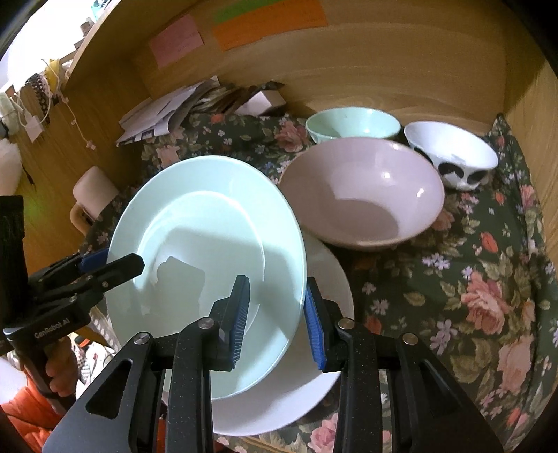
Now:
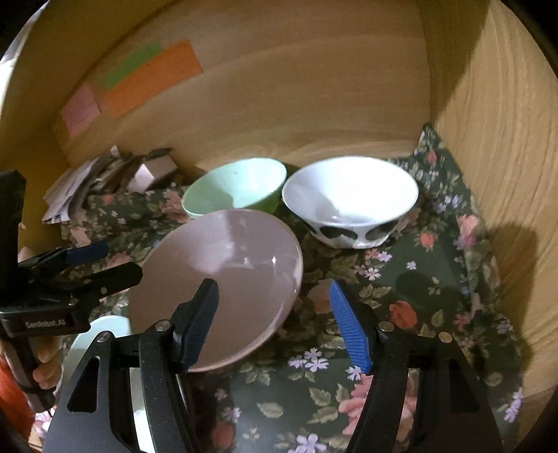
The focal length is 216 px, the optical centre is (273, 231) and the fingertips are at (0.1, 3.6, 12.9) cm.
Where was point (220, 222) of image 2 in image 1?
[362, 146]
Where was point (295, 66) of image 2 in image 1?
[410, 42]
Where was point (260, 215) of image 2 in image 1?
[402, 146]
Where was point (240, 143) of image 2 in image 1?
[353, 92]
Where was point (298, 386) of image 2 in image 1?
[432, 280]
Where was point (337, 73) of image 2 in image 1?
[440, 56]
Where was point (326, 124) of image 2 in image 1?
[427, 94]
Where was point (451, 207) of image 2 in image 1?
[514, 180]
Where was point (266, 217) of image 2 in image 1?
[407, 149]
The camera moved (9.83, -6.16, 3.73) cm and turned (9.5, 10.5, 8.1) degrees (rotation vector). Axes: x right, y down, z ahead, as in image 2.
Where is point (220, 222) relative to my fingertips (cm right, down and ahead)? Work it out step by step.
Match in image 1: (362, 146)
Lens distortion: too large to triangulate
Depth by eye ≈ 21.7 cm
Right of the camera = (x - centre x) × depth / focal length = (220 - 273) × 21.7 / 216 = -5.3 cm
Down from the camera = (y - centre y) × depth / focal length = (222 - 231) × 21.7 / 216 = -0.9 cm
From the fingertips = (right, down, depth) - fingertips = (-5.3, -0.9, 21.7) - (0.1, 3.6, 12.9) = (-5.4, -4.5, 8.8) cm
Between the fingers? no
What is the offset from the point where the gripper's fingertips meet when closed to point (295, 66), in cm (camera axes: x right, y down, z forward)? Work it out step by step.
Match in image 1: (410, 42)
Lens distortion: too large to triangulate
Depth by eye ≈ 21.8 cm
Right of the camera ≈ 3.0 cm
Down from the camera ≈ -21.3 cm
From the fingertips = (right, down, depth) - fingertips = (3.0, -21.3, 21.8) - (0.1, 3.6, 12.9) = (2.9, -24.9, 8.9) cm
Between the fingers? no
